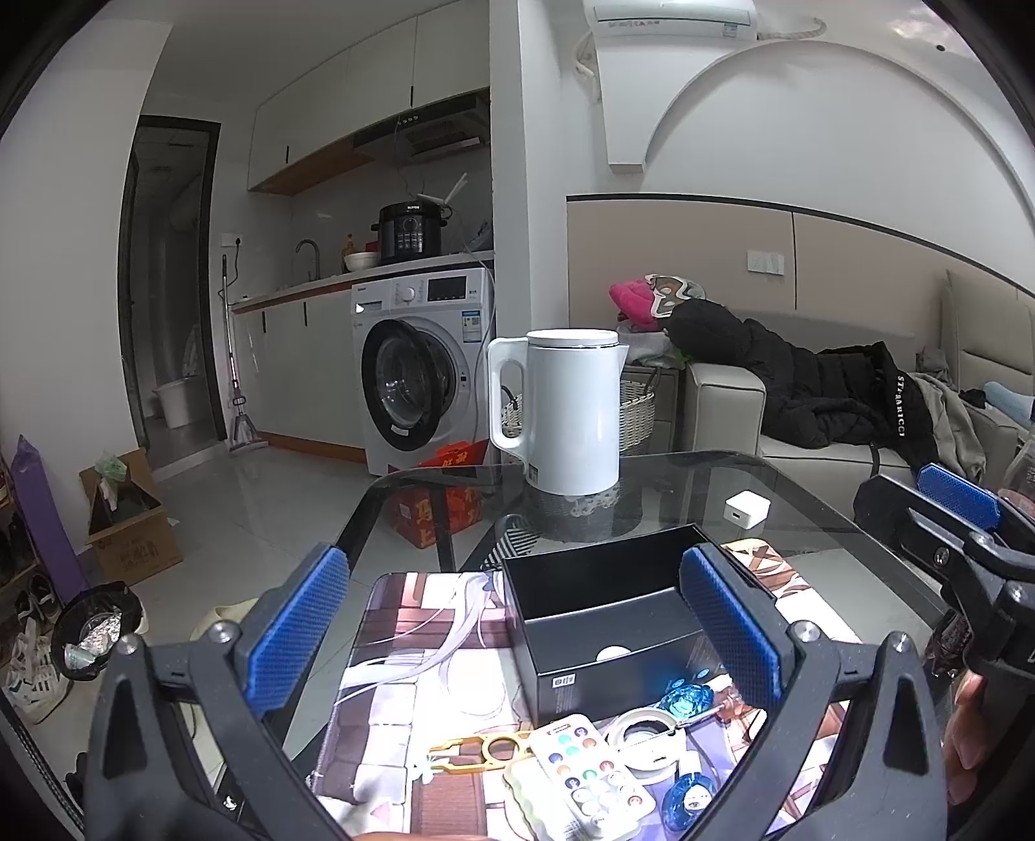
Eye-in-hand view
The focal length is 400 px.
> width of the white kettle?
7.3 in
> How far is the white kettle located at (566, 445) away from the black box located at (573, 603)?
10.3 in
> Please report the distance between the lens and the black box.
12.3 in
